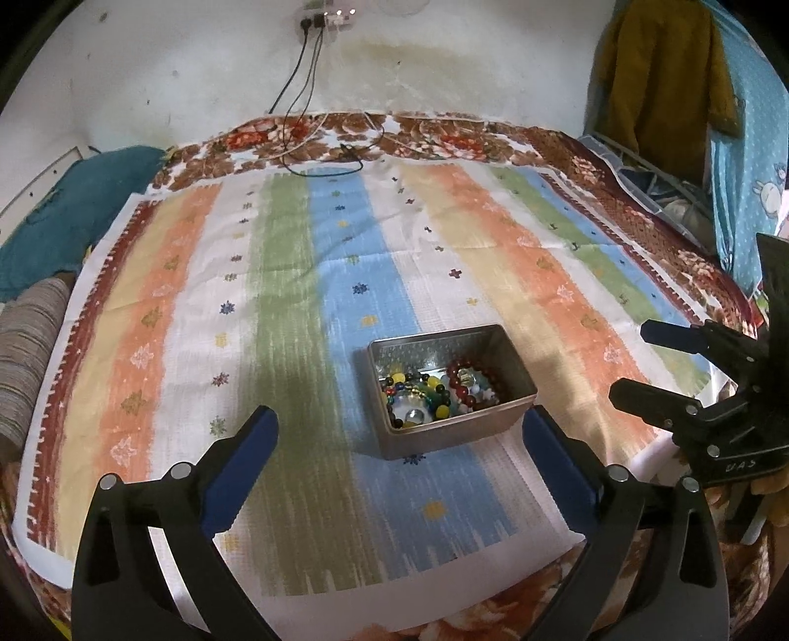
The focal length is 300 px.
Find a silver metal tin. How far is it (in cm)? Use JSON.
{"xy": [488, 345], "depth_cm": 31.7}
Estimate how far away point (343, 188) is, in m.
0.595
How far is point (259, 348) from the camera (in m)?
0.321
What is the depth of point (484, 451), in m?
0.268
